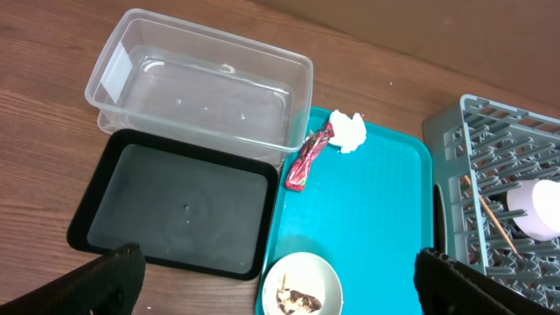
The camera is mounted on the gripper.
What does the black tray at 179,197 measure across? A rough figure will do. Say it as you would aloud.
nineteen centimetres
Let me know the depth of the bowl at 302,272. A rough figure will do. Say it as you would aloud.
forty-four centimetres
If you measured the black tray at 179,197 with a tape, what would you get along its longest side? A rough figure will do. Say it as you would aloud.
twenty-seven centimetres
